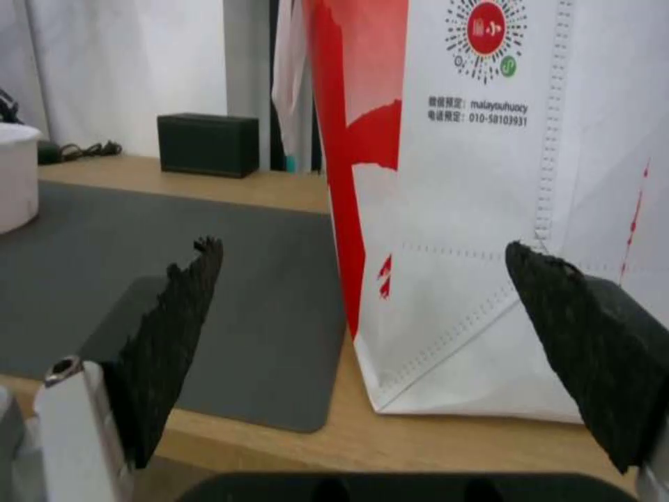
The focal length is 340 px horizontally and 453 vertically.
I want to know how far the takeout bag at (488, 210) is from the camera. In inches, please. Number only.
8.2
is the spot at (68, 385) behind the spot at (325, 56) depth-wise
No.
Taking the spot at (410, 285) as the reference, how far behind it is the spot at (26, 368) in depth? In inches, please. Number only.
2.0
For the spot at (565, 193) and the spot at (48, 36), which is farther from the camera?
spot at (48, 36)
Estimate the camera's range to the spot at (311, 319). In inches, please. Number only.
13.5
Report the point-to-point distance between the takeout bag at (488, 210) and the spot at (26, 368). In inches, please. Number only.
14.4
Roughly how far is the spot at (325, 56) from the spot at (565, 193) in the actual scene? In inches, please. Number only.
6.8
